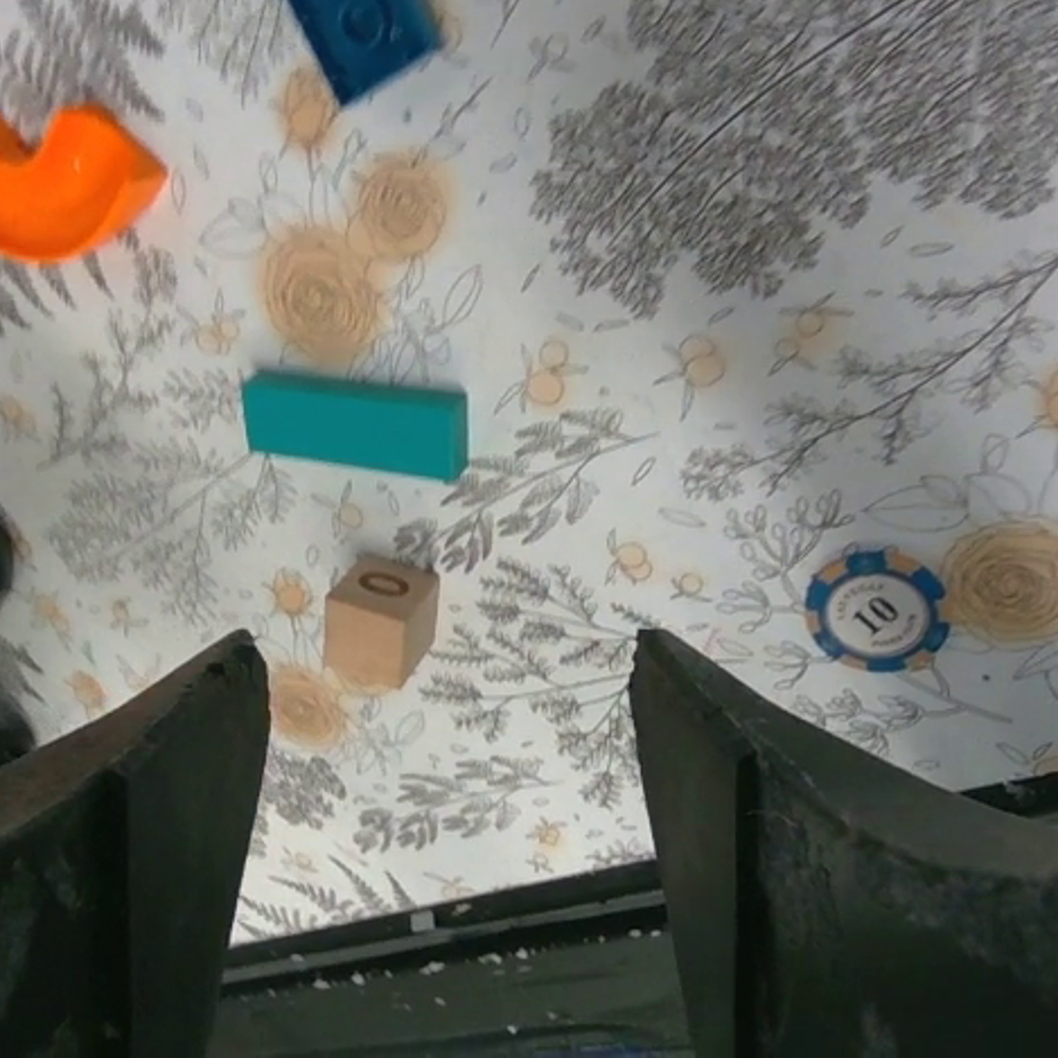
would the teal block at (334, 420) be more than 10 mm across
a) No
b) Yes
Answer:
b)
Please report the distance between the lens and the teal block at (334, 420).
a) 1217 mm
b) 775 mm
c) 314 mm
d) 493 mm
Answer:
c)
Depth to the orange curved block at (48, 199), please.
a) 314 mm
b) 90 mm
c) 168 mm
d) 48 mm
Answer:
a)
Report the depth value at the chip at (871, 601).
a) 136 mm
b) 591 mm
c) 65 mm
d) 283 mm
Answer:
d)
